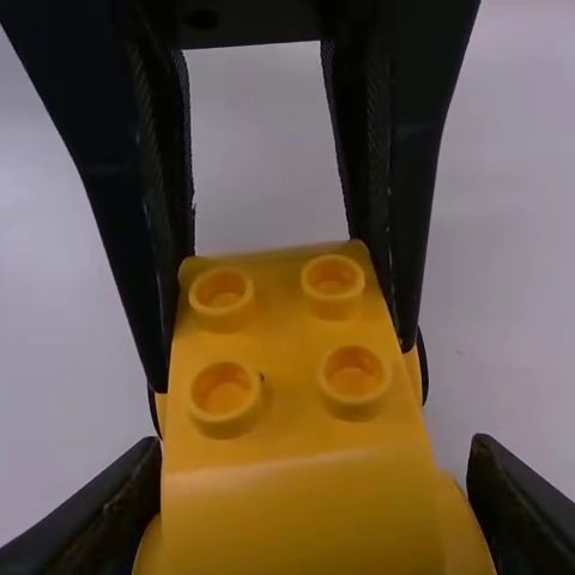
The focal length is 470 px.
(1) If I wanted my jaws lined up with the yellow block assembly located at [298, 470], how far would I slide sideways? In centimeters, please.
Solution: Left by 0.3 cm
